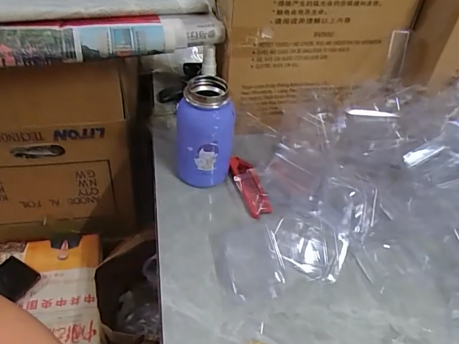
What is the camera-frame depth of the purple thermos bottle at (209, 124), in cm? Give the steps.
Edge pixels: (204, 75), (204, 187)
Actual span across the view: about 14.9 cm
Span in pixels = 187 - 75 = 112 px
Focal length: about 400 px
Depth = focal length * actual span / span in pixels = 400 * 14.9 / 112 = 53.2 cm
